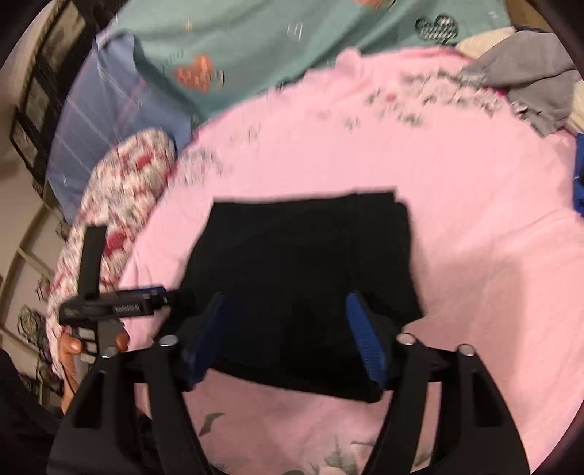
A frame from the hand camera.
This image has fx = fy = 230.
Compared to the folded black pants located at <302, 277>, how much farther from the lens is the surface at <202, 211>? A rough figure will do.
Roughly 22cm.
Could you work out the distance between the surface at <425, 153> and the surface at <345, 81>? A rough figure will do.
Roughly 30cm.
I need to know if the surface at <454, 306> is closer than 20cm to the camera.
Yes.
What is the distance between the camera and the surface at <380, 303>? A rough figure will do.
Roughly 16cm.
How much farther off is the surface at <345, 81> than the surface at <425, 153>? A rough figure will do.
Roughly 17cm.
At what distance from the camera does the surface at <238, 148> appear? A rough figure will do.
Roughly 48cm.
